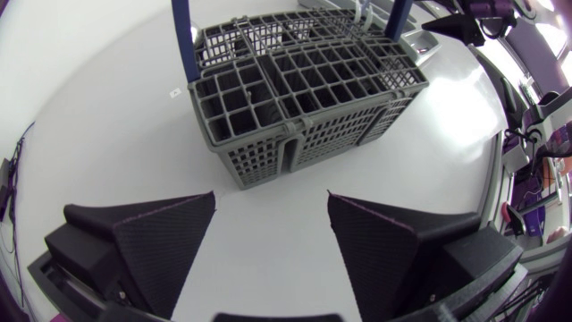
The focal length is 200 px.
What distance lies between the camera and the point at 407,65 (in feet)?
0.55

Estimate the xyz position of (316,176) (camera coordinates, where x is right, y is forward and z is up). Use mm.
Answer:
(47, 240, -37)

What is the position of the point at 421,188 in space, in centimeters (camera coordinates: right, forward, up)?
(20.7, 23.4, -6.1)

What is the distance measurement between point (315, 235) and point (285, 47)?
0.639 feet

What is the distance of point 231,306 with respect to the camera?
0.551 ft

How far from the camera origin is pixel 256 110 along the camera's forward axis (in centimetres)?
13.9

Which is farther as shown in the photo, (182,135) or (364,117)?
(182,135)

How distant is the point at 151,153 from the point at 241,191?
142 mm

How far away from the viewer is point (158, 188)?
0.734 feet

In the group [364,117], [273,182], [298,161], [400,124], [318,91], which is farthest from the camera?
[400,124]

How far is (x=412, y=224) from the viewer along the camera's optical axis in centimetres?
4.2

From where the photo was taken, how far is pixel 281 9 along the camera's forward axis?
42.0 centimetres

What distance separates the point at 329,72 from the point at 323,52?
0.02 meters

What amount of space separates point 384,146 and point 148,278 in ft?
0.96

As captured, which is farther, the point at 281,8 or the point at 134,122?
the point at 281,8

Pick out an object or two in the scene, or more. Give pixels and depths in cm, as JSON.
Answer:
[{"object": "basket", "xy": [299, 94], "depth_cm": 14.2}]

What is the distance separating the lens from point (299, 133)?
0.15m

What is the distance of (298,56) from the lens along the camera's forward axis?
6.36 inches
